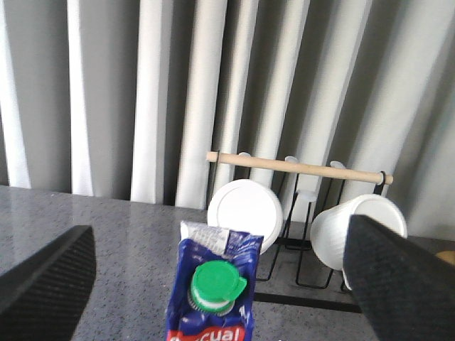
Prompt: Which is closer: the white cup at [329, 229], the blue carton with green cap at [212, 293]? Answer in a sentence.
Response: Between the white cup at [329, 229] and the blue carton with green cap at [212, 293], the lens is nearest to the blue carton with green cap.

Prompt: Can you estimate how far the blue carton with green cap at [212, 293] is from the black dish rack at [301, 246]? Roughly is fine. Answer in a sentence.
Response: The vector from the black dish rack at [301, 246] to the blue carton with green cap at [212, 293] has a length of 380 mm.

